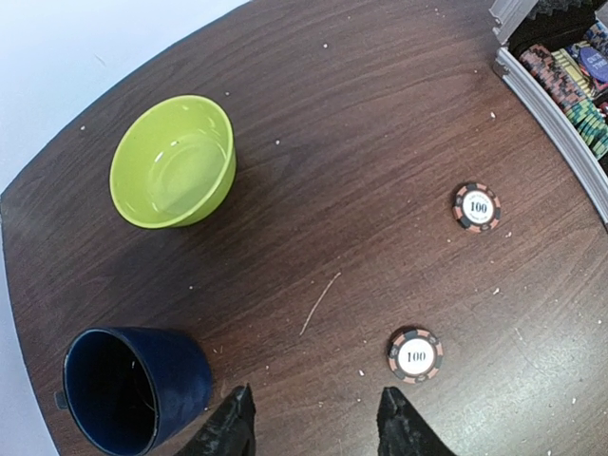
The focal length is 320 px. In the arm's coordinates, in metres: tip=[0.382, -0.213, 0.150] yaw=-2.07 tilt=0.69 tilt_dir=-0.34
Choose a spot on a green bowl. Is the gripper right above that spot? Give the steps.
Green bowl: pixel (174, 165)
Going straight down, the gripper lands at: (340, 356)
Error right in the image ≈ -0.145 m
Error up in the image ≈ 0.158 m
Image right, in the arm's axes = (cos(yaw), sin(yaw)) = (cos(-2.07), sin(-2.07)) = (-0.479, -0.878)
Image up, in the arm's axes = (-sin(yaw), cos(yaw)) = (0.878, -0.479)
Move = error right × image right + error up × image up = -0.145 × (-0.479, -0.878) + 0.158 × (0.878, -0.479) = (0.208, 0.052) m
New position = tip + move = (0.382, -0.213) + (0.208, 0.052) = (0.590, -0.161) m
Distance to move = √(0.208² + 0.052²) = 0.214 m
Lined up (within 0.02 m)? 0.214 ≥ 0.02, so no
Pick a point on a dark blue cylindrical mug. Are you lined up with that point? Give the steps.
Dark blue cylindrical mug: pixel (138, 382)
Going straight down, the gripper lands at: (340, 356)
Error right in the image ≈ -0.171 m
Error up in the image ≈ -0.035 m
Image right, in the arm's axes = (cos(yaw), sin(yaw)) = (cos(-2.07), sin(-2.07)) = (-0.479, -0.878)
Image up, in the arm's axes = (-sin(yaw), cos(yaw)) = (0.878, -0.479)
Move = error right × image right + error up × image up = -0.171 × (-0.479, -0.878) + (-0.035) × (0.878, -0.479) = (0.051, 0.167) m
New position = tip + move = (0.382, -0.213) + (0.051, 0.167) = (0.433, -0.046) m
Distance to move = √(0.051² + 0.167²) = 0.175 m
Lined up (within 0.02 m)? 0.175 ≥ 0.02, so no
